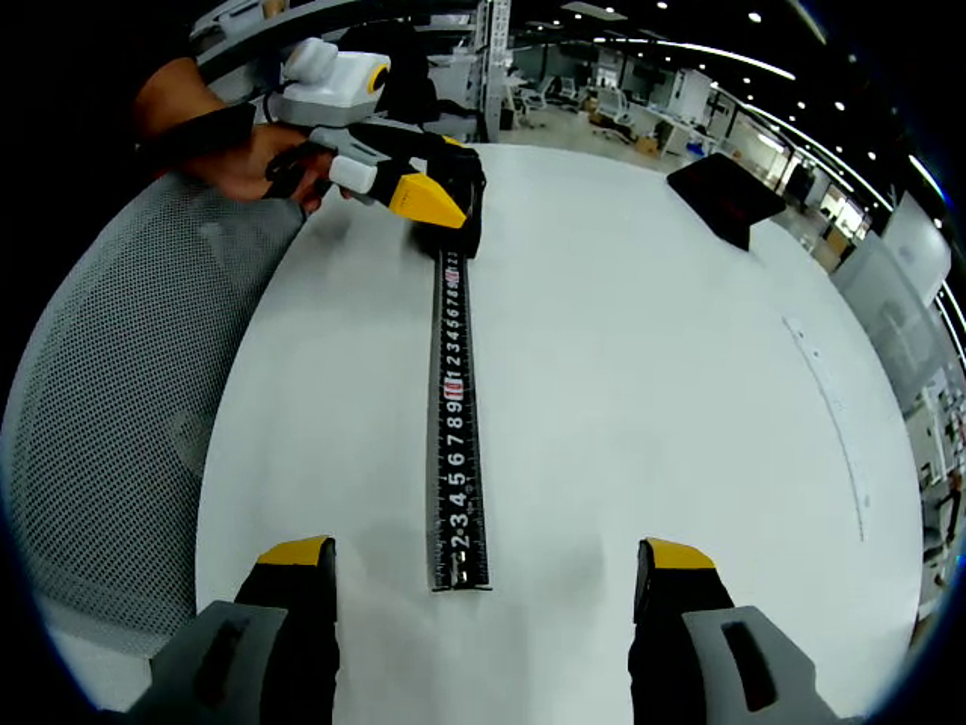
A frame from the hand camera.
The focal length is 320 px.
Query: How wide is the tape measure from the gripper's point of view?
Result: ~23 millimetres
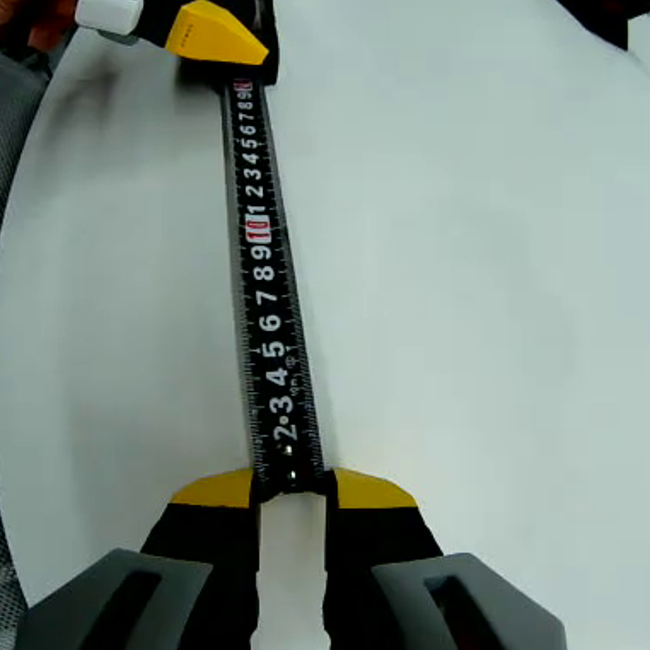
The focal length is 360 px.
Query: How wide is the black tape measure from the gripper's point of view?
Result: ~21 millimetres
